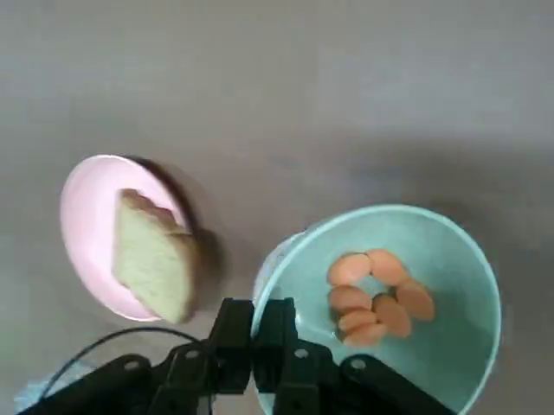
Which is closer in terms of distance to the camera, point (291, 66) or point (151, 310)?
point (291, 66)

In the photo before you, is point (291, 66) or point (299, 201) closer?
point (291, 66)

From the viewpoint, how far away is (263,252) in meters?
0.34

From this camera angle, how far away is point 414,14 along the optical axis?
9.34 inches

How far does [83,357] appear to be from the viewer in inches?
20.70

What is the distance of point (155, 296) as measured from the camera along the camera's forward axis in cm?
35.5

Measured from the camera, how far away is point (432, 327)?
0.18m

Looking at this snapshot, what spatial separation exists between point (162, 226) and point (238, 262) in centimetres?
8.5

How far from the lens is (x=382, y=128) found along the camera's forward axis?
0.866 feet

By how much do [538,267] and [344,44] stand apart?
0.22 metres

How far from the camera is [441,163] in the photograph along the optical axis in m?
0.25

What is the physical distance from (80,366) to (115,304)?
0.20 meters

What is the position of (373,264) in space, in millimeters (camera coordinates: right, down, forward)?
(52, 30, 186)

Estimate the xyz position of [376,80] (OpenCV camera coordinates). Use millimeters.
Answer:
(74, -101, 258)

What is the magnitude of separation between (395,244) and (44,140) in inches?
18.63

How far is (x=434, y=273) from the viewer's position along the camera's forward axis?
0.17m

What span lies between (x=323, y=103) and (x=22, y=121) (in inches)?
16.77

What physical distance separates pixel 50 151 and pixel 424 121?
0.46m

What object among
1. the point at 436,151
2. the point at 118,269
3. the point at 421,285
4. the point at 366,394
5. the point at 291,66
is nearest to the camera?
the point at 366,394

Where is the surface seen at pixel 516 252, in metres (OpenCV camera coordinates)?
(0.174, 0.031, 0.244)

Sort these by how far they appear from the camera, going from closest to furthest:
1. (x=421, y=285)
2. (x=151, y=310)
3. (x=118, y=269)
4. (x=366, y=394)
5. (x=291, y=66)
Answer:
(x=366, y=394) < (x=421, y=285) < (x=291, y=66) < (x=151, y=310) < (x=118, y=269)

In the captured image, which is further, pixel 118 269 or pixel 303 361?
pixel 118 269

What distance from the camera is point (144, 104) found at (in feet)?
1.18
